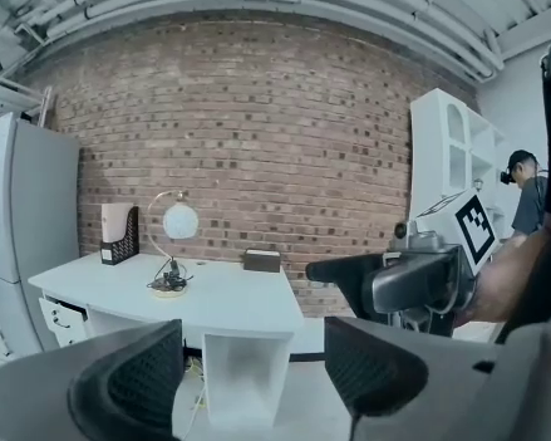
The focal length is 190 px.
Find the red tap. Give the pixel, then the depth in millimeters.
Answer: no red tap in view
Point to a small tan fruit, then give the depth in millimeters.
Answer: not in view
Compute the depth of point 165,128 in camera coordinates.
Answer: 960 millimeters
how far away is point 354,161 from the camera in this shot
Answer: 1123 millimeters
